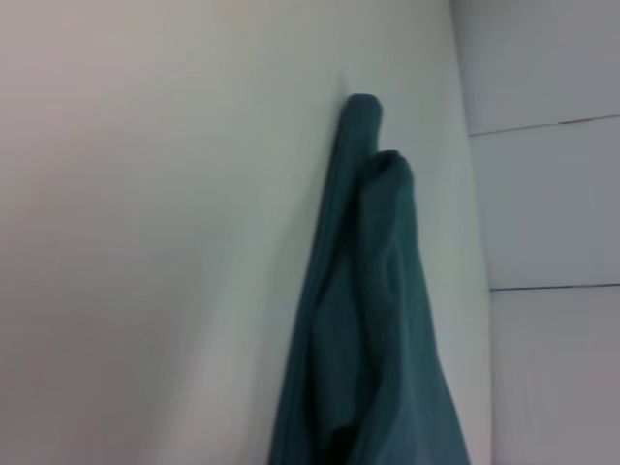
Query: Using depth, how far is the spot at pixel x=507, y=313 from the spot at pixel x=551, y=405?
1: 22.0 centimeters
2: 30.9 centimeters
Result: 1
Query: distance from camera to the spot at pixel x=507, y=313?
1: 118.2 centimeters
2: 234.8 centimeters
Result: 1
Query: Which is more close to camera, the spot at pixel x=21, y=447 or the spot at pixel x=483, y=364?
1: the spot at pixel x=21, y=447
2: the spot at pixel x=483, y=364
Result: 1
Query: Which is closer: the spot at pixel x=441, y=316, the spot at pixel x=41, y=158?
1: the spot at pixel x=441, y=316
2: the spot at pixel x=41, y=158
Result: 2
